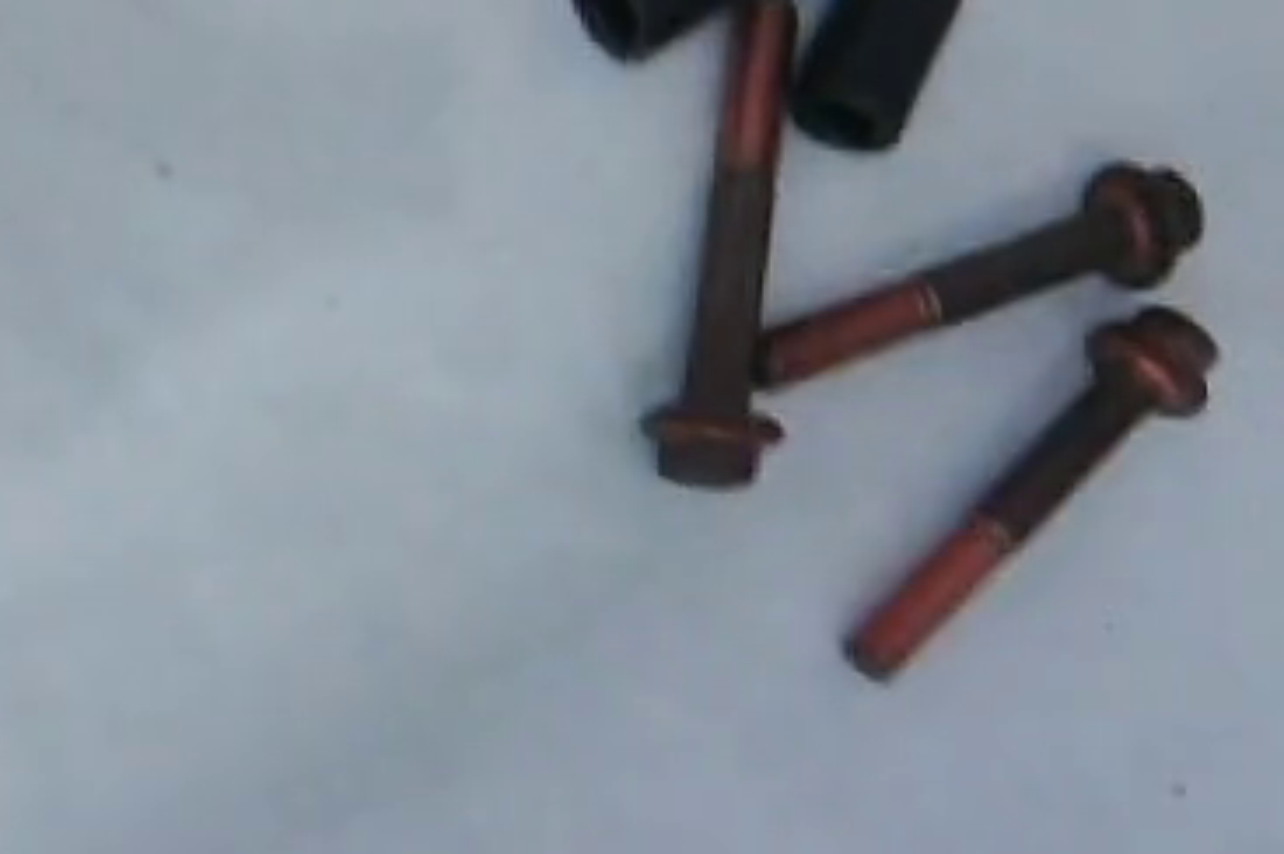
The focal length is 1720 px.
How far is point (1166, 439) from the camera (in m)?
0.304
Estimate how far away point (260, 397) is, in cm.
26.0
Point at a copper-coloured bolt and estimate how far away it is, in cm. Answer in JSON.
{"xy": [1152, 362], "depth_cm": 28.6}
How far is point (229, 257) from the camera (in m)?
0.259
